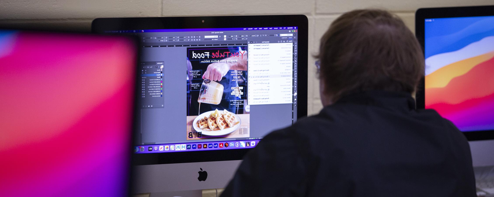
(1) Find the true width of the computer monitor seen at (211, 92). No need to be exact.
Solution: ~24 inches
